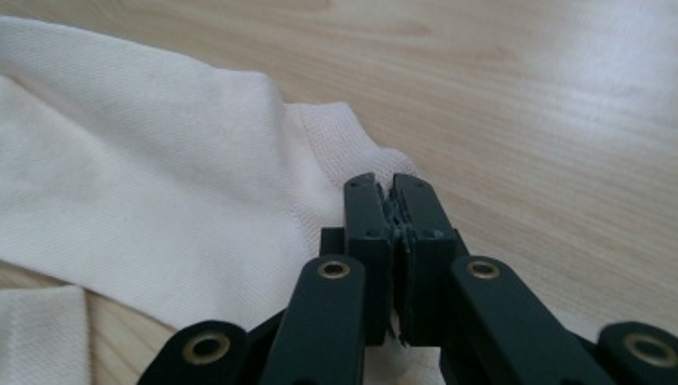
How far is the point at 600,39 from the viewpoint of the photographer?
15.8cm

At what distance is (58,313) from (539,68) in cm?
18.5

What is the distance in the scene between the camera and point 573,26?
16.4 centimetres

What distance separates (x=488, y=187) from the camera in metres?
0.126

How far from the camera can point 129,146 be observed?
0.121 meters

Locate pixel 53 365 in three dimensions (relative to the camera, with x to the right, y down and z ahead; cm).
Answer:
(-7.6, 4.6, 10.8)

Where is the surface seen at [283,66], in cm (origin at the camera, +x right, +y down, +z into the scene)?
(-2.3, -5.3, 16.6)

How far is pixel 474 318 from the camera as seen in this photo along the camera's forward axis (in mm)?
60

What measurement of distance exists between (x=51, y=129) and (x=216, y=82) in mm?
60

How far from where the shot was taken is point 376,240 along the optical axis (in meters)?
0.074

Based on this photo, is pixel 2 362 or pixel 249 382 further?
pixel 2 362

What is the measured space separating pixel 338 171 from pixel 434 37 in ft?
0.304

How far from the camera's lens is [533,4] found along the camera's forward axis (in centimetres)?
17.4

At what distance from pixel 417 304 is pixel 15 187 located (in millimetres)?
119

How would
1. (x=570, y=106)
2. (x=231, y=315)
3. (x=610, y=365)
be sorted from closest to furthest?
1. (x=610, y=365)
2. (x=231, y=315)
3. (x=570, y=106)

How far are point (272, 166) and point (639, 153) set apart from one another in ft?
0.397

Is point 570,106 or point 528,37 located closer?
point 570,106

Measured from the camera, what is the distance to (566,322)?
103 millimetres

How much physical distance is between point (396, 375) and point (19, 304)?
0.358ft

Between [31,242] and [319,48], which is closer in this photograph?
[31,242]

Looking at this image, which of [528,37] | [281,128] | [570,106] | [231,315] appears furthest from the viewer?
[528,37]

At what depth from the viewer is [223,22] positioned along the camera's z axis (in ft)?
0.608

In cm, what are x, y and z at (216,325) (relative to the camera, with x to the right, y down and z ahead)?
(-1.8, 2.0, 6.0)
